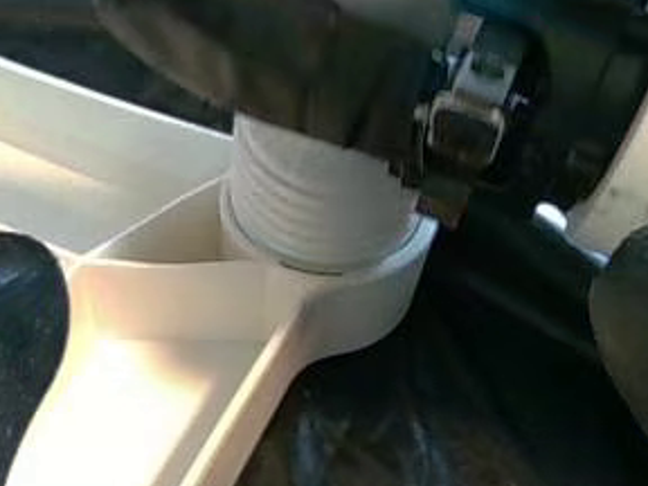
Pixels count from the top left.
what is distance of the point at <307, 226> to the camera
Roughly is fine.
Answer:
8 inches.
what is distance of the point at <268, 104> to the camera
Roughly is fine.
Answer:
7 inches.
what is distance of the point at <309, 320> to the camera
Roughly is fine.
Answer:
9 inches.
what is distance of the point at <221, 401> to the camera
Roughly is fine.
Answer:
9 inches.
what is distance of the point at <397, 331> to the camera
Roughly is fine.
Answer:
10 inches.
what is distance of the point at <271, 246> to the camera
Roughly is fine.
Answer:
9 inches.
